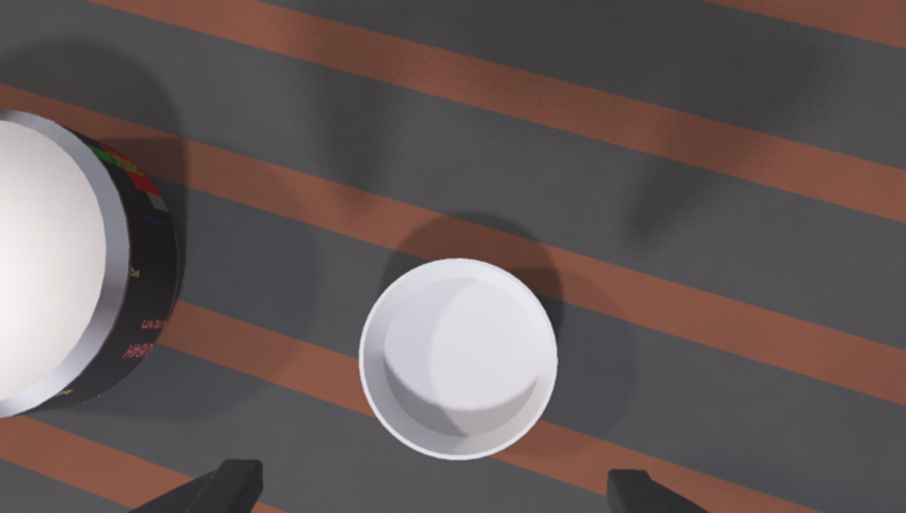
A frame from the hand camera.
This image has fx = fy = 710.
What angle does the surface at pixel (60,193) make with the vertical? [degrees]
90
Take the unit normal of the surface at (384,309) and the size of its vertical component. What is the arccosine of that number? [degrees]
76
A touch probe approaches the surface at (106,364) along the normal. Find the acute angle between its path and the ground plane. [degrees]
0
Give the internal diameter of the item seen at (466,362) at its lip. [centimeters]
5.1
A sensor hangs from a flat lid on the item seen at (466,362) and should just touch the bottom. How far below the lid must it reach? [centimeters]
1.2
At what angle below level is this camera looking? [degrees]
81
